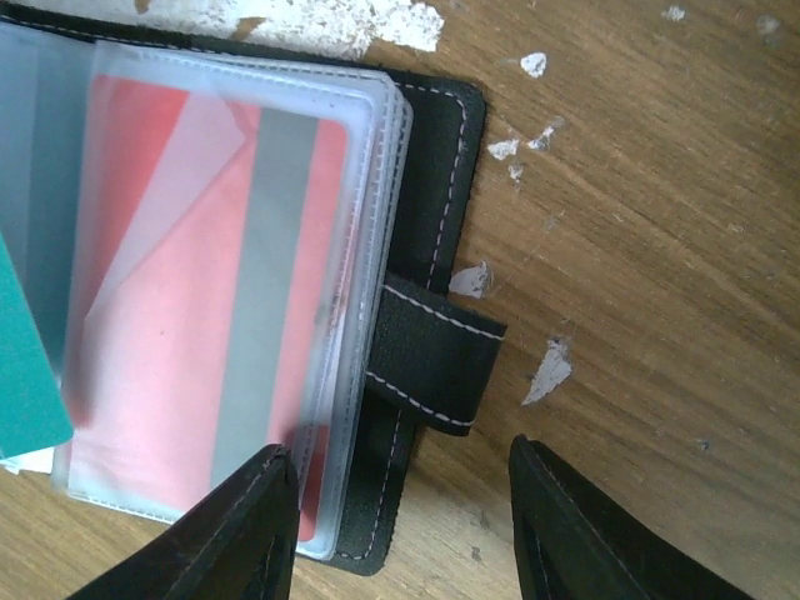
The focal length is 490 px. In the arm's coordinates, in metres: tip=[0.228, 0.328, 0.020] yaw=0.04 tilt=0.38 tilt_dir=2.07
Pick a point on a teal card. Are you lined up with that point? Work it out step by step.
Teal card: at (34, 419)
Spot straight below the gripper: (409, 457)
Error right in the image ≈ -0.069 m
Error up in the image ≈ 0.013 m
Image right, in the arm's axes = (cos(yaw), sin(yaw)) = (cos(0.04), sin(0.04)) = (0.999, 0.040)
Image up, in the arm's axes = (-sin(yaw), cos(yaw)) = (-0.040, 0.999)
Move = error right × image right + error up × image up = -0.069 × (0.999, 0.040) + 0.013 × (-0.040, 0.999) = (-0.069, 0.010) m
New position = tip + move = (0.228, 0.328) + (-0.069, 0.010) = (0.159, 0.338) m
Distance to move = √((-0.069)² + 0.010²) = 0.070 m
Lined up (within 0.02 m)? 0.070 ≥ 0.02, so no
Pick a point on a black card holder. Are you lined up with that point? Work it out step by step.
Black card holder: at (434, 349)
Spot straight below the gripper: (409, 457)
Error right in the image ≈ 0.006 m
Error up in the image ≈ 0.026 m
Image right, in the arm's axes = (cos(yaw), sin(yaw)) = (cos(0.04), sin(0.04)) = (0.999, 0.040)
Image up, in the arm's axes = (-sin(yaw), cos(yaw)) = (-0.040, 0.999)
Move = error right × image right + error up × image up = 0.006 × (0.999, 0.040) + 0.026 × (-0.040, 0.999) = (0.005, 0.026) m
New position = tip + move = (0.228, 0.328) + (0.005, 0.026) = (0.233, 0.354) m
Distance to move = √(0.005² + 0.026²) = 0.026 m
Lined up (within 0.02 m)? 0.026 ≥ 0.02, so no
